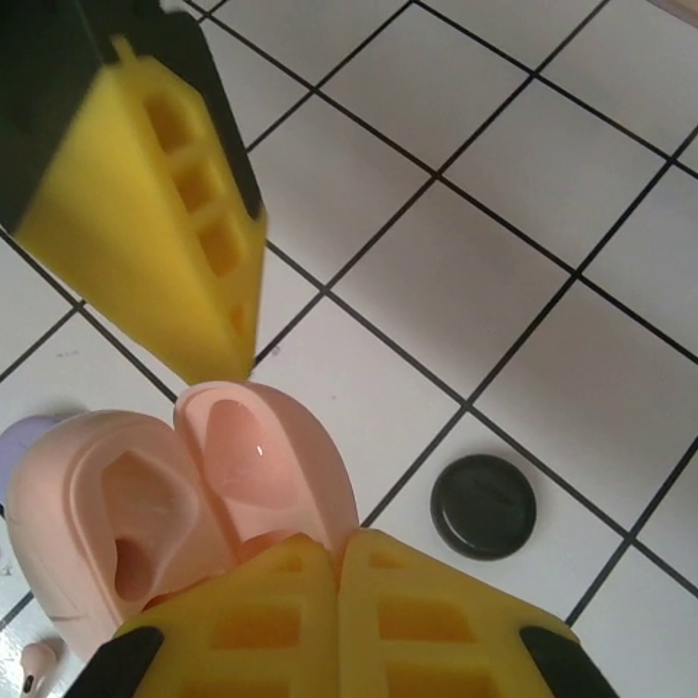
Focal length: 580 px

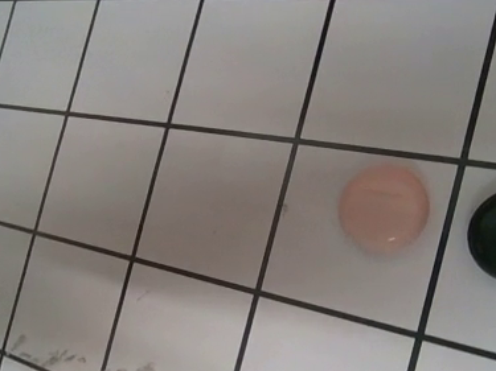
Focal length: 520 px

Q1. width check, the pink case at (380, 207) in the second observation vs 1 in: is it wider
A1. yes

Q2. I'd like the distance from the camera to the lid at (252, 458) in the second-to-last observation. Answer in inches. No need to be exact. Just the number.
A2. 3

